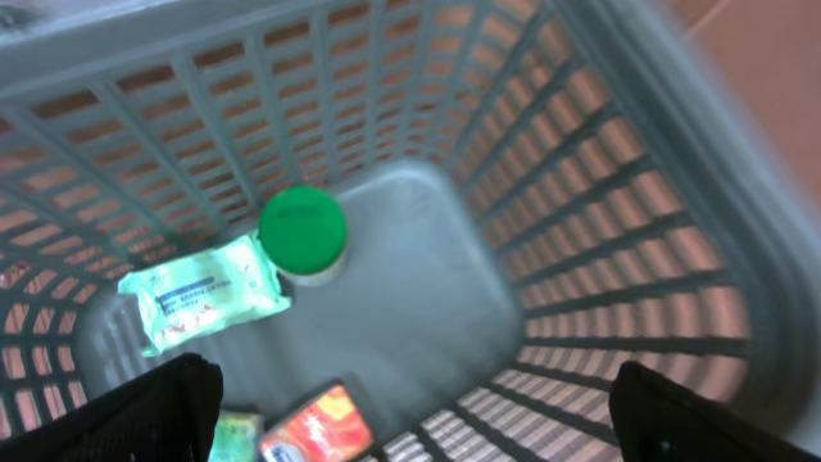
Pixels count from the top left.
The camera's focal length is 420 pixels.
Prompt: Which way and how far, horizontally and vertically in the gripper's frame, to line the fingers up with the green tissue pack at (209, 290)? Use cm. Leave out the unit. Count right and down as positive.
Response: (-17, 13)

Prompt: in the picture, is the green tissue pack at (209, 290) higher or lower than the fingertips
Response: higher

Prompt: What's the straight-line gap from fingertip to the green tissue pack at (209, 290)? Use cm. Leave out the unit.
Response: 31

